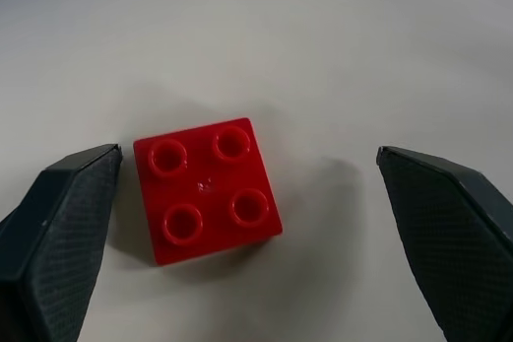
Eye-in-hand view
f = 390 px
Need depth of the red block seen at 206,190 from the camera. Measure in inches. 3.9 in
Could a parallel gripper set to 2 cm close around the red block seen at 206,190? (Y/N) N
